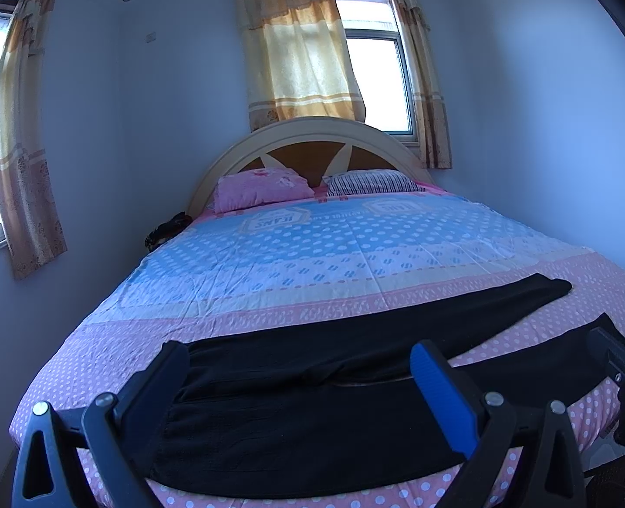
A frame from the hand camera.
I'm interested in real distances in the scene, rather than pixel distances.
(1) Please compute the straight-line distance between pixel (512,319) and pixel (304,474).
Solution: 41.9 centimeters
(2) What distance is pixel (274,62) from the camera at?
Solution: 160.6 centimeters
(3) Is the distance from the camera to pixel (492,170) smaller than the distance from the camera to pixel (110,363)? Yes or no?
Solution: no
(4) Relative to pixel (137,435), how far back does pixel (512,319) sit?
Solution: 31.5 centimeters
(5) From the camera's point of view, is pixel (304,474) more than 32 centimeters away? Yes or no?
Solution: no
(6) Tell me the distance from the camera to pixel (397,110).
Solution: 190.5 centimeters
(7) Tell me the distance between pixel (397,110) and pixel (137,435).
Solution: 236.3 centimeters
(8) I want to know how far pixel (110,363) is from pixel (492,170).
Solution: 262.9 centimeters
